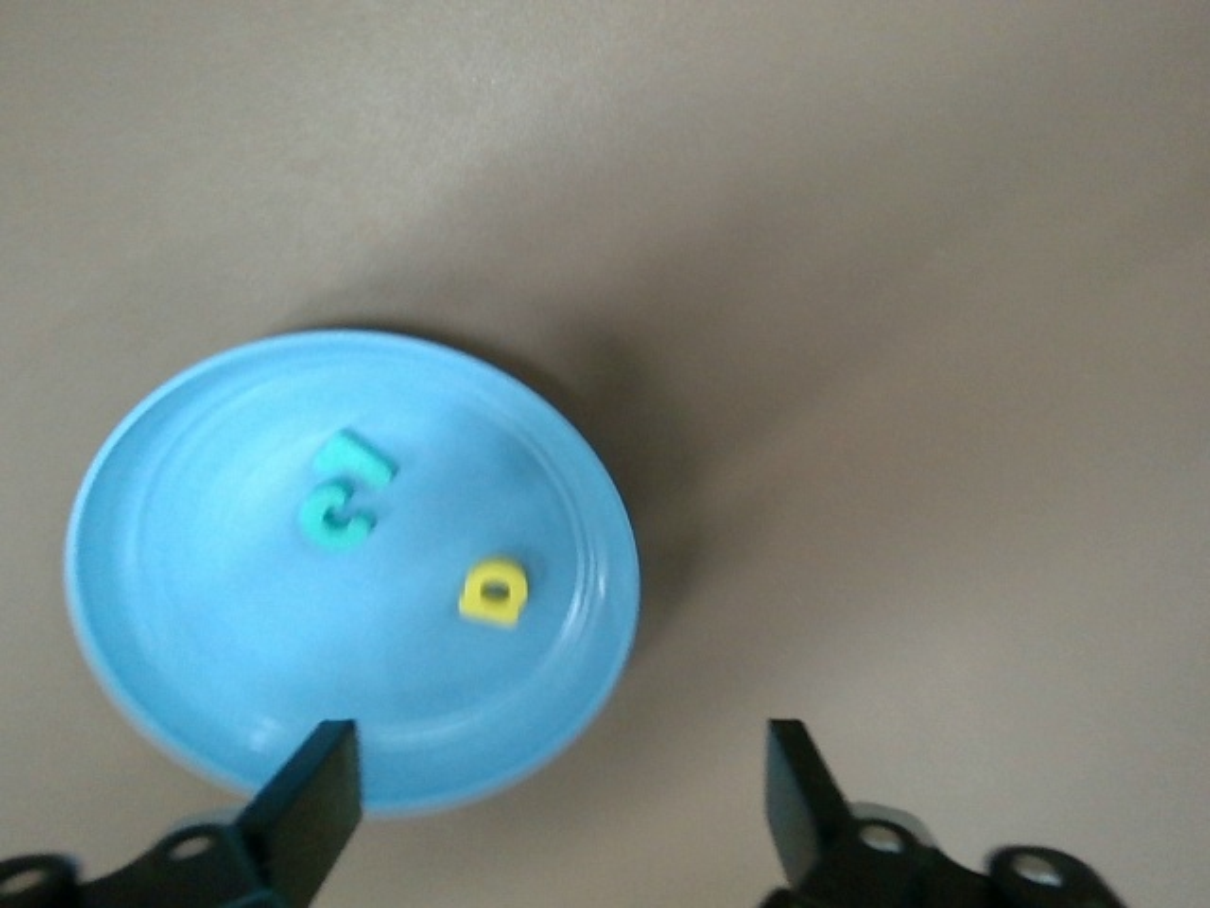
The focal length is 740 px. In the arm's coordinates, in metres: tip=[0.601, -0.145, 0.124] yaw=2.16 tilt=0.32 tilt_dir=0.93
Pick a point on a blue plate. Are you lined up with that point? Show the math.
Blue plate: pixel (169, 698)
Where the gripper would land: (547, 507)
Offset right in the picture ≈ -0.148 m
Offset up in the picture ≈ -0.065 m
Picture right, in the arm's axes = (cos(yaw), sin(yaw)) = (cos(2.16), sin(2.16)) = (-0.556, 0.831)
Picture up, in the arm's axes = (-sin(yaw), cos(yaw)) = (-0.831, -0.556)
Move = offset right × picture right + offset up × picture up = -0.148 × (-0.556, 0.831) + (-0.065) × (-0.831, -0.556) = (0.136, -0.087) m
New position = tip + move = (0.601, -0.145) + (0.136, -0.087) = (0.737, -0.232) m
Length of the move = √(0.136² + (-0.087)²) = 0.161 m
Lined up (within 0.02 m)? 0.161 ≥ 0.02, so no
